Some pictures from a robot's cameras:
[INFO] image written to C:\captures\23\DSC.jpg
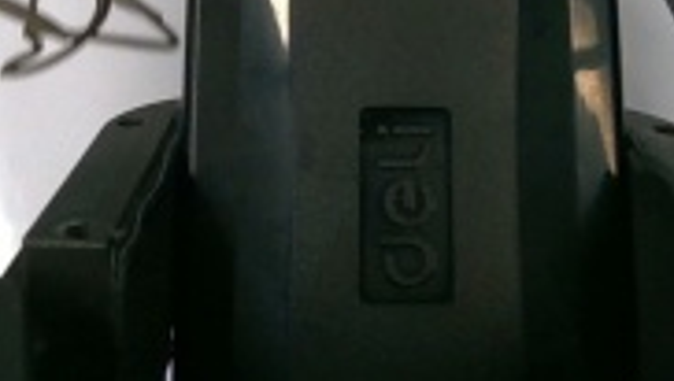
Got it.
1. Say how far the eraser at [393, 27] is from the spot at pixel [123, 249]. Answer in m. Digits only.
0.03
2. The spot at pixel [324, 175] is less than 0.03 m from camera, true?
No
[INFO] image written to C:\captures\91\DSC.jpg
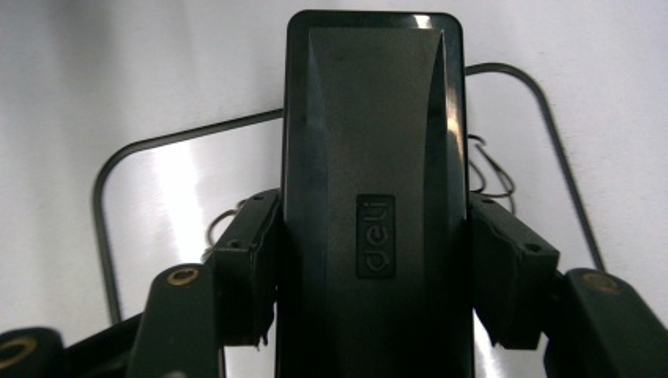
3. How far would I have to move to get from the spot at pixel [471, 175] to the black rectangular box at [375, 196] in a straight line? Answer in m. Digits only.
0.06
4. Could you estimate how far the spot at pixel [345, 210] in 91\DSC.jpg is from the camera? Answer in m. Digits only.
0.08
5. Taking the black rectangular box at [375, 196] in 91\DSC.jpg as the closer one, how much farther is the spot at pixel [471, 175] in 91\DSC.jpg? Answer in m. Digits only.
0.04
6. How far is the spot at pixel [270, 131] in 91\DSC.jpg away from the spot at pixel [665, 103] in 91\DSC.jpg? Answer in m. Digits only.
0.15
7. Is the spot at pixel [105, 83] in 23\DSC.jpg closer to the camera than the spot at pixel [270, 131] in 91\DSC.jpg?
No
